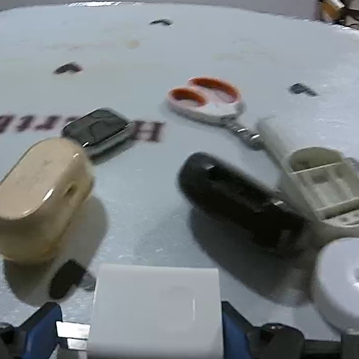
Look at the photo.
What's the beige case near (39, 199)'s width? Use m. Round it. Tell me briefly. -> Roughly 0.04 metres.
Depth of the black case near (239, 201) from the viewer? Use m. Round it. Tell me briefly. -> I'd estimate 0.17 metres.
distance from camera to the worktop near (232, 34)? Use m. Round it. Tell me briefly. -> The worktop near (232, 34) sits about 0.42 metres away.
